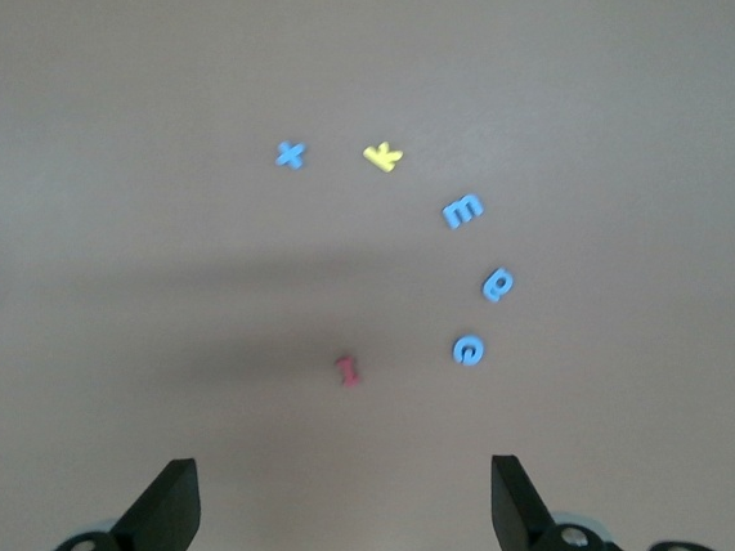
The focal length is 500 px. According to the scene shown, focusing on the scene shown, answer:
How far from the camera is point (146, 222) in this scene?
53.3 centimetres

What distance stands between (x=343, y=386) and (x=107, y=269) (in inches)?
11.27

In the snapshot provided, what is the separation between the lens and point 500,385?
55.1 cm

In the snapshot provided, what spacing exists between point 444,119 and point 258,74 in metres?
0.194

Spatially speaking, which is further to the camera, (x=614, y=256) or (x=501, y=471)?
(x=614, y=256)

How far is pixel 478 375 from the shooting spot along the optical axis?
549 mm

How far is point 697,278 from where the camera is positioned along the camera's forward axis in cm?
52.6

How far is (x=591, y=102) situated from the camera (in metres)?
0.502

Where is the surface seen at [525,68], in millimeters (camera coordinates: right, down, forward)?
(159, -208, 499)

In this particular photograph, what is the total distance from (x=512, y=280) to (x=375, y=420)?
21.9cm

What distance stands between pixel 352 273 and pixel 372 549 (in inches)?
13.13

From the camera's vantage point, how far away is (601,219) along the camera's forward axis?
0.520 m

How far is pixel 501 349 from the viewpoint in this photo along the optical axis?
544 mm

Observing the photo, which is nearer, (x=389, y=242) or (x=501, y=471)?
(x=501, y=471)

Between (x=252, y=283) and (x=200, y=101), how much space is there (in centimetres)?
19.5

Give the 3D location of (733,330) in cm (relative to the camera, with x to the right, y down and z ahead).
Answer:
(40.2, 6.0, 53.4)

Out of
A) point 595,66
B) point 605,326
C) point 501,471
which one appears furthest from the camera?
point 605,326

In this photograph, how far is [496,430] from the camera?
55.9 centimetres

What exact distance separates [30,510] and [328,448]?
0.367 metres

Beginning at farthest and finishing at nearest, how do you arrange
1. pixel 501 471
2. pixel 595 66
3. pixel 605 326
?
pixel 605 326 → pixel 595 66 → pixel 501 471

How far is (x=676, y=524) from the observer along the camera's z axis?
571 mm

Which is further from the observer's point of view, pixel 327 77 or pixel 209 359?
pixel 209 359

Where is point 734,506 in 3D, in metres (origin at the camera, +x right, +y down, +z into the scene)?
(0.431, 0.271, 0.565)
